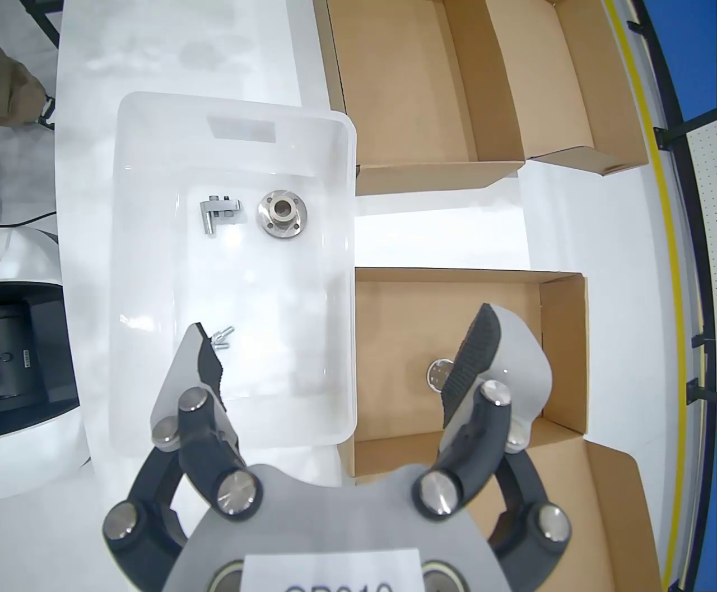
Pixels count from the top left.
width of the round metal flange at [282, 210]?
Answer: 5.8 centimetres
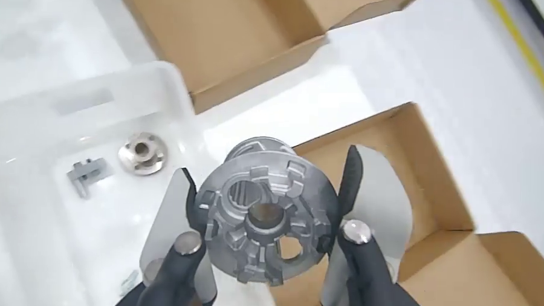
width of the toothed metal hub at [266, 208]?
Answer: 5.3 centimetres
